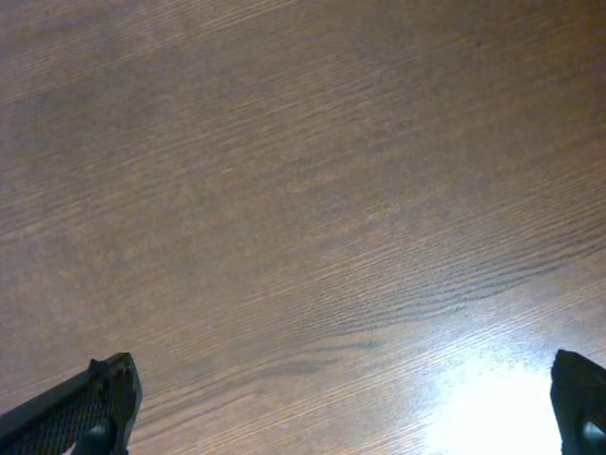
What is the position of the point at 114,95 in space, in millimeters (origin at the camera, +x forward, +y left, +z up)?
(326, 144, 102)

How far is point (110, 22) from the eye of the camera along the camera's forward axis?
0.33 m

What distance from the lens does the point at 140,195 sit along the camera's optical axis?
32.4cm

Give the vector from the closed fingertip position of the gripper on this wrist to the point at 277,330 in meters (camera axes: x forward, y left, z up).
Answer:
(0.225, 0.027, -0.045)

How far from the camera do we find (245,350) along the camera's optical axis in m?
0.32

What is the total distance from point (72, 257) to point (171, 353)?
10.4 cm

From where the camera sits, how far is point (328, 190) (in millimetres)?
322

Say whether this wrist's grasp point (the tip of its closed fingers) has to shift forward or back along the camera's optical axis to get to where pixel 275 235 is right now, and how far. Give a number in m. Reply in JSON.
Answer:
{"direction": "forward", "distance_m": 0.227}

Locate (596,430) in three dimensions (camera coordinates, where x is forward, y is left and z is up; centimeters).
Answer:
(7.1, -5.4, -3.7)

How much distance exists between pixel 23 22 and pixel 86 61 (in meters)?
0.06

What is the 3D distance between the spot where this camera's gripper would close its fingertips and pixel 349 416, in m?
0.25

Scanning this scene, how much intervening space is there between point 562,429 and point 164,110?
1.051 ft

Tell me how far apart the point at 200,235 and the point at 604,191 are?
0.33 metres

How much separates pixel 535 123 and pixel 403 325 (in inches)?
7.79

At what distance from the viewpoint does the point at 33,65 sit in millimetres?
327

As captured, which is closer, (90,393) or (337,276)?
(90,393)

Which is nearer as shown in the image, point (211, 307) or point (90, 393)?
point (90, 393)

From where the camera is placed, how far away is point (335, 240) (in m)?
0.32

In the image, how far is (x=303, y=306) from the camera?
320 millimetres

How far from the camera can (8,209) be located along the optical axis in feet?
1.07

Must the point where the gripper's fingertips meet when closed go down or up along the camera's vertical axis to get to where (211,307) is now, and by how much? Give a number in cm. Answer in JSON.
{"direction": "down", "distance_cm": 2.7}

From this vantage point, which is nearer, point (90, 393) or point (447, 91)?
point (90, 393)

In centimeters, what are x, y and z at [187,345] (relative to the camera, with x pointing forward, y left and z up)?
(32.1, 8.8, -9.0)

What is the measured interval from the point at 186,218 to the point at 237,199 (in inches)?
1.65

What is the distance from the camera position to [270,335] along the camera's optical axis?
320 mm
